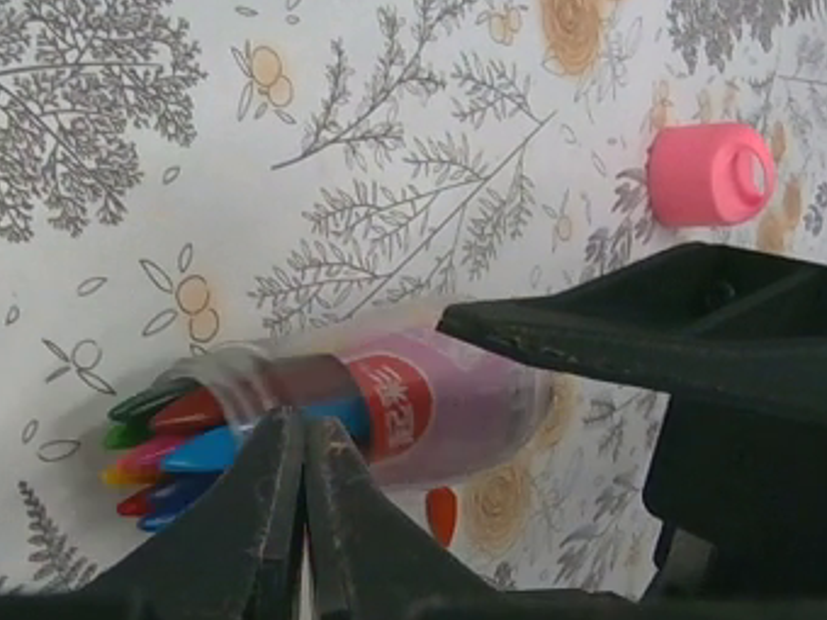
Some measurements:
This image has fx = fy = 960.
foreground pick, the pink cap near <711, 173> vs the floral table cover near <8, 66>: The floral table cover.
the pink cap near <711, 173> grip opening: 5.0 cm.
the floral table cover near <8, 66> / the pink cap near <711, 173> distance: 28.2 cm.
